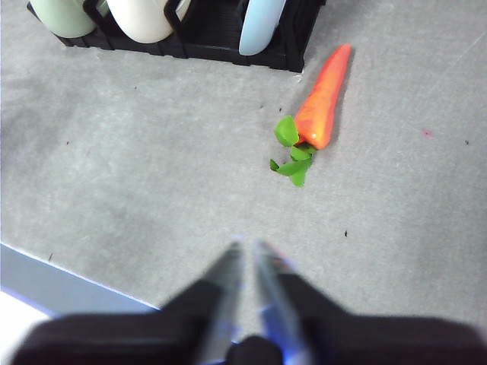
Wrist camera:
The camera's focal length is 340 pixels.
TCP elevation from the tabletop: 219 mm.
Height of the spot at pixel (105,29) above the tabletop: 30 mm.
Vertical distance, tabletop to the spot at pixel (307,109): 35 mm.
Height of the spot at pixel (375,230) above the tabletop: 0 mm.
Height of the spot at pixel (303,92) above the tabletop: 0 mm.
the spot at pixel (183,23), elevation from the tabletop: 34 mm.
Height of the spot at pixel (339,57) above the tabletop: 22 mm.
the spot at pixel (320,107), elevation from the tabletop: 34 mm.
